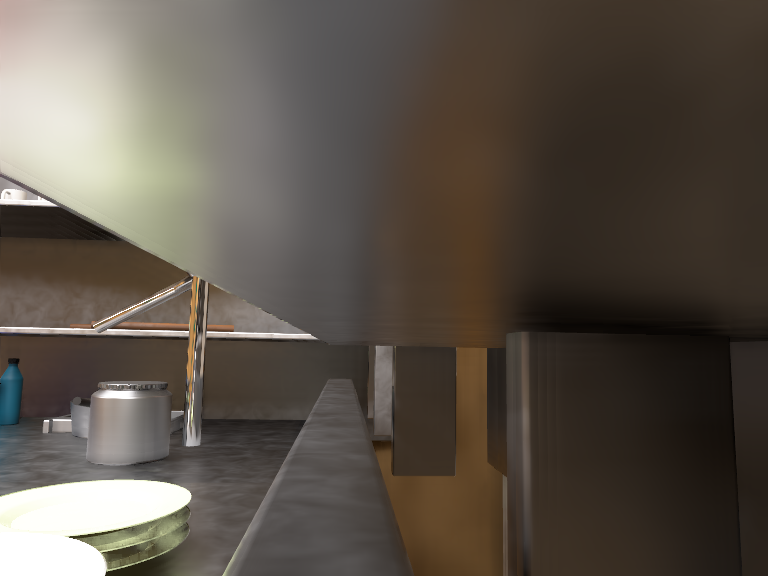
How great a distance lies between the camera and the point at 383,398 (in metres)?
1.74

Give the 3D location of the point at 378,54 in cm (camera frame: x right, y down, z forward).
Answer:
(0.0, -1.2, 2.7)

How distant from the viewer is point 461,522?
2339 mm

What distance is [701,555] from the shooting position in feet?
1.11

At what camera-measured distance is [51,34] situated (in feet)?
0.09

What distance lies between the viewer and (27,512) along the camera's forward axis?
0.71 metres

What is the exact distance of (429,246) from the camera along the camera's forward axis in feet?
0.25

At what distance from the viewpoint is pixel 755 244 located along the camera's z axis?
0.232 feet

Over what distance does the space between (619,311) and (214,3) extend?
0.583 feet

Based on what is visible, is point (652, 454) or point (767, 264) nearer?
point (767, 264)

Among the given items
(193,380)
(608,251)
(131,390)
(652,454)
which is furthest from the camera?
(193,380)

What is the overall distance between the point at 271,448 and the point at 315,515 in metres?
1.27

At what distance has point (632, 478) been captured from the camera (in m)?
0.34

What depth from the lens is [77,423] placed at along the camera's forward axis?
1591 millimetres

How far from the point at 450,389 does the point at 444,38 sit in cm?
121.1

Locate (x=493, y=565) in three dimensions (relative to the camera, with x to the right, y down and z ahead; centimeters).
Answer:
(46.8, 118.5, 232.8)

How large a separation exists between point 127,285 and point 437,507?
5.267ft

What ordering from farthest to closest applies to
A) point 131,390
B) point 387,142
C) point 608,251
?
1. point 131,390
2. point 608,251
3. point 387,142

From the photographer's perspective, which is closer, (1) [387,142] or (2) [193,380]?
(1) [387,142]

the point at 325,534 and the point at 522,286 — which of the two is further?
the point at 325,534

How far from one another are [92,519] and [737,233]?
31.74 inches

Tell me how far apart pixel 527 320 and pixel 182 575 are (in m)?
0.60

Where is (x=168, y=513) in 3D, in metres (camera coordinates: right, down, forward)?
(-0.266, 0.279, 0.674)
